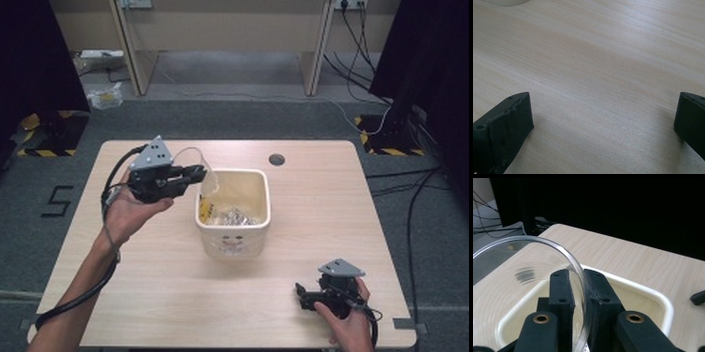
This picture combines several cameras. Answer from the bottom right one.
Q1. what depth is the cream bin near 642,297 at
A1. About 26.6 cm from the camera.

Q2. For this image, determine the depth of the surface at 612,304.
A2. It's roughly 8.1 cm from the lens.

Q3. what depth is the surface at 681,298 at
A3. Somewhere near 44.4 cm.

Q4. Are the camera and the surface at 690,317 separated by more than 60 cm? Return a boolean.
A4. false

